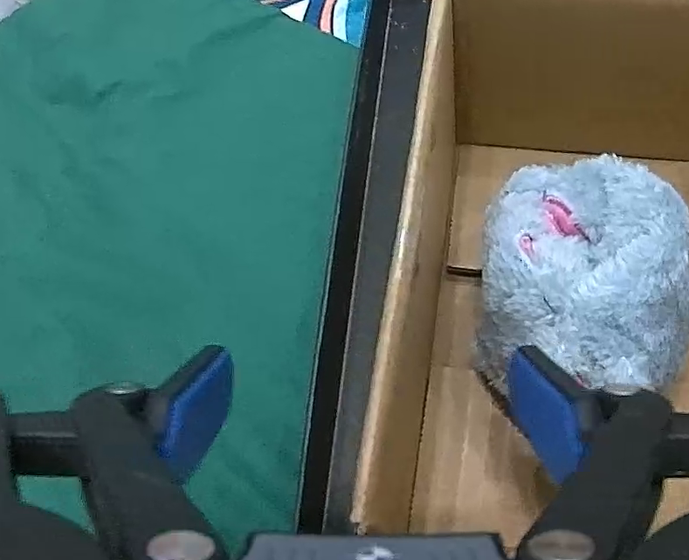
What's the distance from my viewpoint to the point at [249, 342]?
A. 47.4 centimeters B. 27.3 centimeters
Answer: B
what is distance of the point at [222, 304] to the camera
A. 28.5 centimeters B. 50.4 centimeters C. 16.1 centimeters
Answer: A
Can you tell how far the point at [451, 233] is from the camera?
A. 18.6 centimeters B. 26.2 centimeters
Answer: B
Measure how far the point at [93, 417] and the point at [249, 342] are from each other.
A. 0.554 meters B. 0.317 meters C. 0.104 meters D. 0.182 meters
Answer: D
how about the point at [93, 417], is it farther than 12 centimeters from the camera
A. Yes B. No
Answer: B
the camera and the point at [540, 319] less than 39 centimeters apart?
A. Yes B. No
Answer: A
